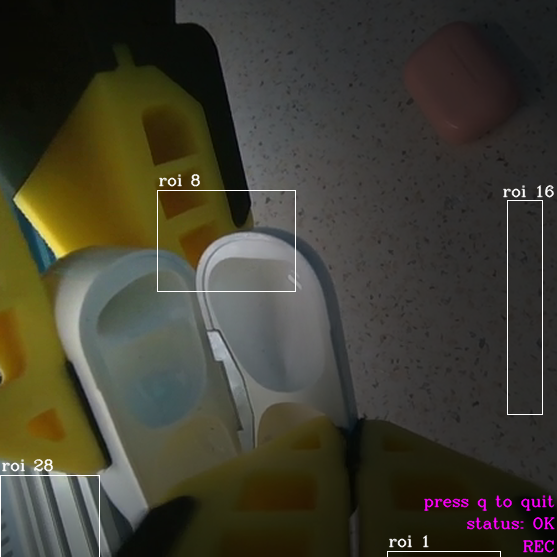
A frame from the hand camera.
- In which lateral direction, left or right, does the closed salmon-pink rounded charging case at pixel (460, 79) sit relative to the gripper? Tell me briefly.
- Right, that's it.
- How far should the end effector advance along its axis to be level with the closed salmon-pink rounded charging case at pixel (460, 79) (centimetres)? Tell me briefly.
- 18.3 centimeters or so.
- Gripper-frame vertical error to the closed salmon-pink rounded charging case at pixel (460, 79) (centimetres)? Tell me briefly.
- A correction of 4.9 centimeters up.
